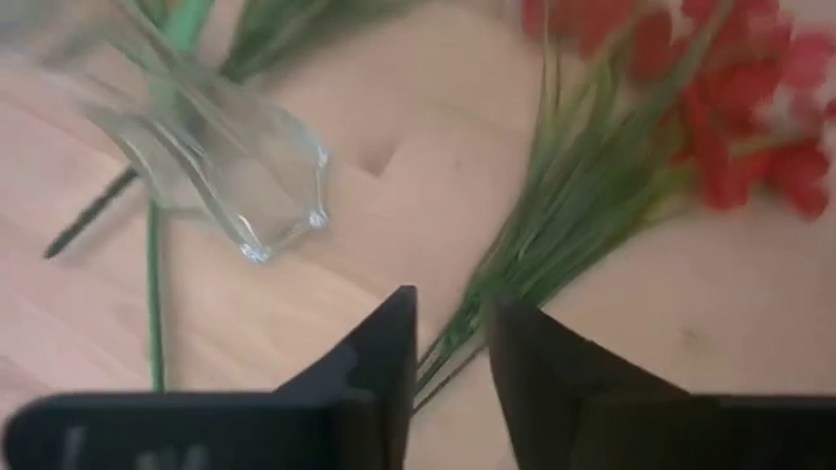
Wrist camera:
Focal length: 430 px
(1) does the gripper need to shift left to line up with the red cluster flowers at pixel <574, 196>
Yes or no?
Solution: No
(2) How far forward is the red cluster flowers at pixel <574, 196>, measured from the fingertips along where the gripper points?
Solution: Around 7.3 centimeters
